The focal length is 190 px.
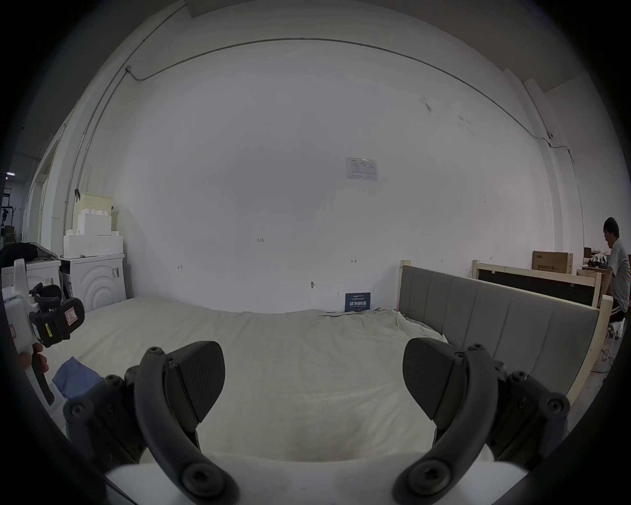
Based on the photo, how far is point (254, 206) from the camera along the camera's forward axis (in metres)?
1.156

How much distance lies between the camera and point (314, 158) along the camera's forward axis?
1.163 meters

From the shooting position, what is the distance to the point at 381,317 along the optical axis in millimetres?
1007

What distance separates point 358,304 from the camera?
1.218m

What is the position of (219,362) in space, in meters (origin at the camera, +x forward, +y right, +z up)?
(0.086, -0.055, -0.063)

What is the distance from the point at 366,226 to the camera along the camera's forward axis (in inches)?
47.37

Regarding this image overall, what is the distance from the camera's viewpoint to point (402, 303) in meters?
1.065

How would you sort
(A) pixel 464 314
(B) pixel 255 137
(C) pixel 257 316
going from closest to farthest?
(A) pixel 464 314 → (C) pixel 257 316 → (B) pixel 255 137

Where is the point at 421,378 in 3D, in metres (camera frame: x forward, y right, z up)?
(0.073, 0.055, -0.066)

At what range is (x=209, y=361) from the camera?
0.250 ft

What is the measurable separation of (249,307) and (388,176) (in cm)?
132.8

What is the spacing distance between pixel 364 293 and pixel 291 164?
996 mm

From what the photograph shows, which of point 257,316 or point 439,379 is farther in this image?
point 257,316

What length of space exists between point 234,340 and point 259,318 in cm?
29.7

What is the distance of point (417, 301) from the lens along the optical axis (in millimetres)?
897

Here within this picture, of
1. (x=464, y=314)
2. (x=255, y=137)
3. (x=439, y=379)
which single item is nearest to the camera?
(x=439, y=379)

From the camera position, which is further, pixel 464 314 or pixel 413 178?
pixel 413 178

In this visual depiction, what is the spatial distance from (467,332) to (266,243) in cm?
115.9

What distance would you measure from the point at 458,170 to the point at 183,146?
2328 mm

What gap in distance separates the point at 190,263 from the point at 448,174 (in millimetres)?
2142

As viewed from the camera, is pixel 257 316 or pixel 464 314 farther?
pixel 257 316

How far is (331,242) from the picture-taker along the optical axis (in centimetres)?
119.4

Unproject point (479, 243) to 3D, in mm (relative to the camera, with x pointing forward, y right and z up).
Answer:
(1270, 1494, 88)
